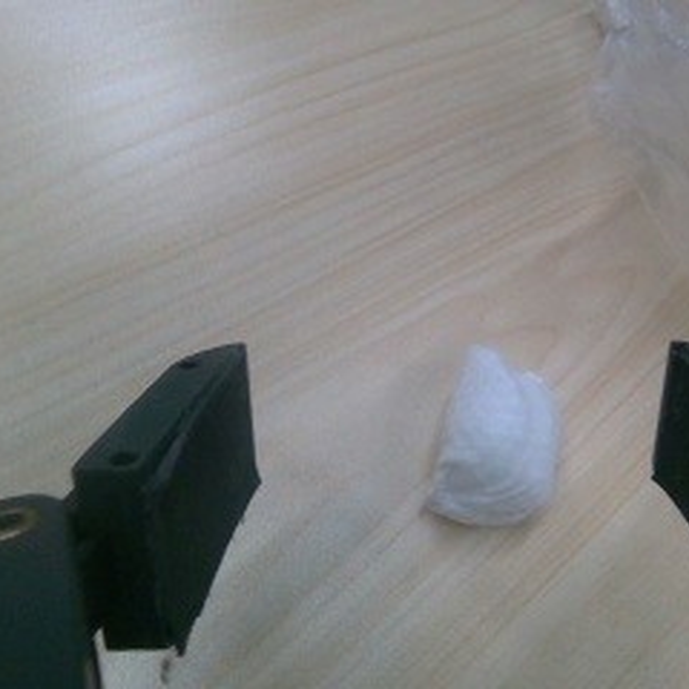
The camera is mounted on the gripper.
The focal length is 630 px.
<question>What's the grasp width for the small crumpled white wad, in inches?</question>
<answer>about 1.1 inches</answer>
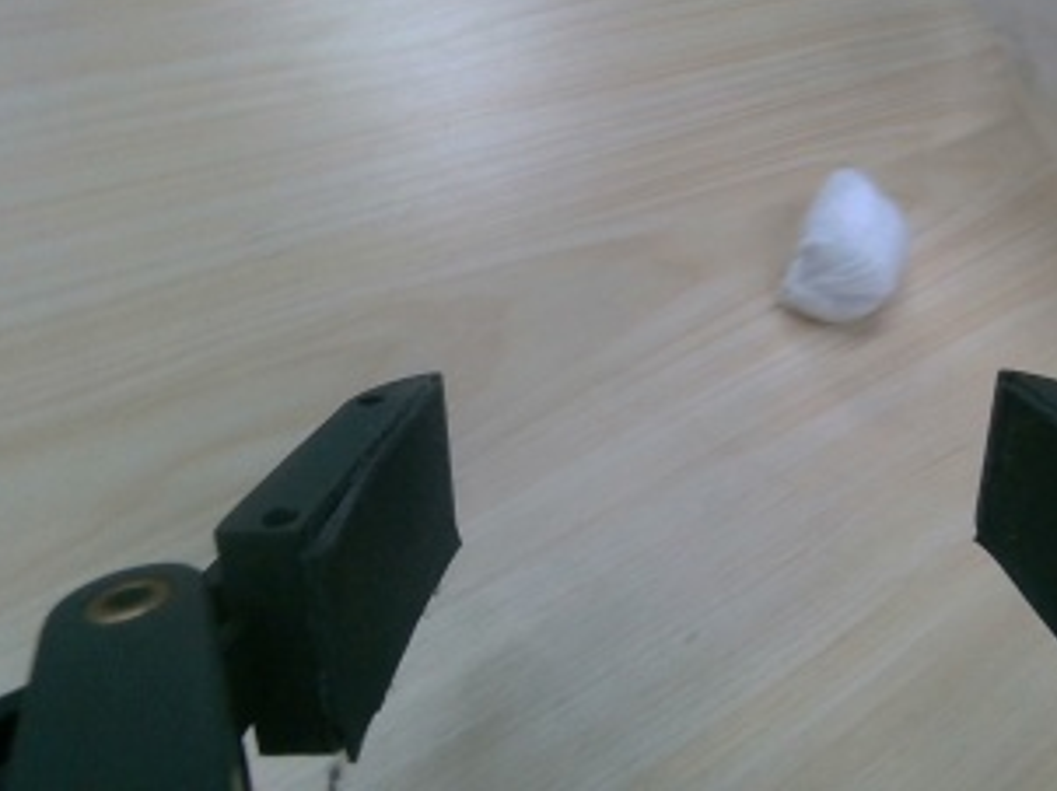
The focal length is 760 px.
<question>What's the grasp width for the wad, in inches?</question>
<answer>about 1.1 inches</answer>
